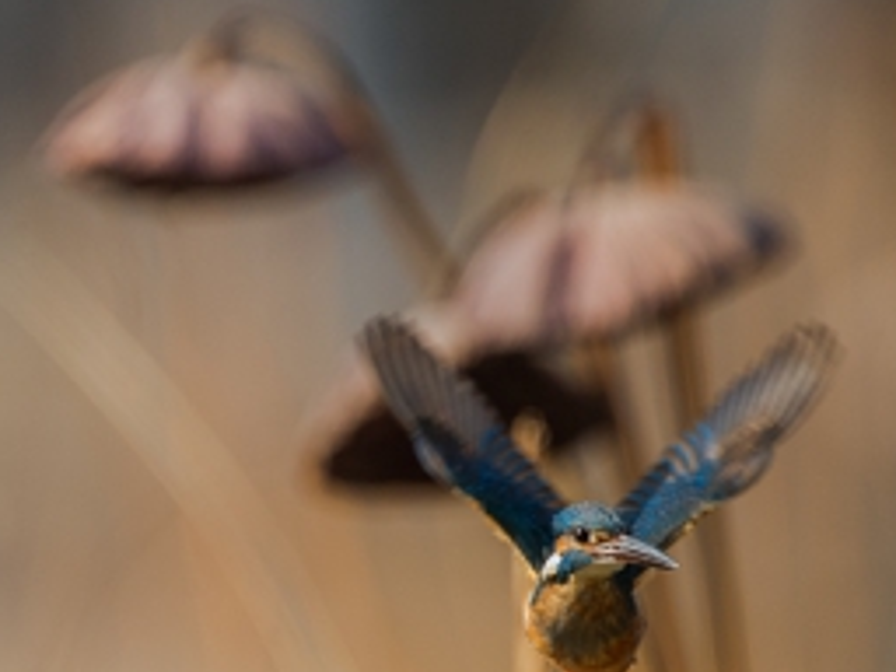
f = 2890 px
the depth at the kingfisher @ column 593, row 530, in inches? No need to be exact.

35 inches

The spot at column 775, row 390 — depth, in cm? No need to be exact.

104 centimetres

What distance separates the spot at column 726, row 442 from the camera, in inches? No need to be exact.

40 inches

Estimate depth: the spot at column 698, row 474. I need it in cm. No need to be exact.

100 centimetres

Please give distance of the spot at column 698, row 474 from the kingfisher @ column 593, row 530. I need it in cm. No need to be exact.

11 centimetres

